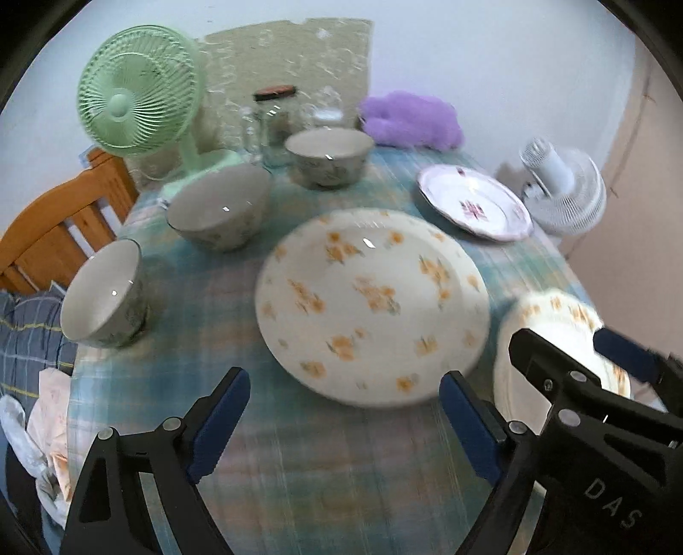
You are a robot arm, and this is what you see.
the point at (296, 132) z distance from camera (centimetres)	36.8
estimated depth of the point at (542, 368) (centimetres)	8.0
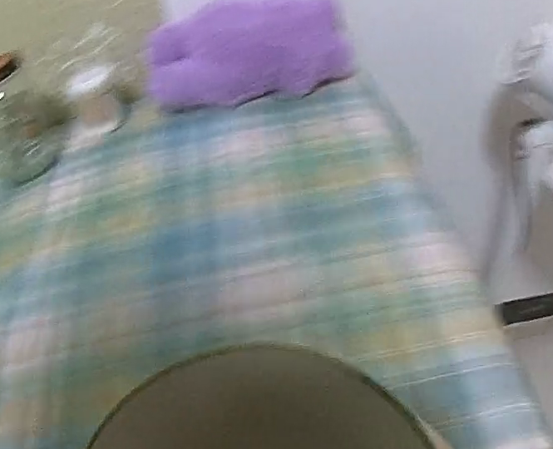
the point at (486, 185) z distance from camera (centimetres)	82.5
estimated depth of the point at (169, 121) (centimetres)	57.7
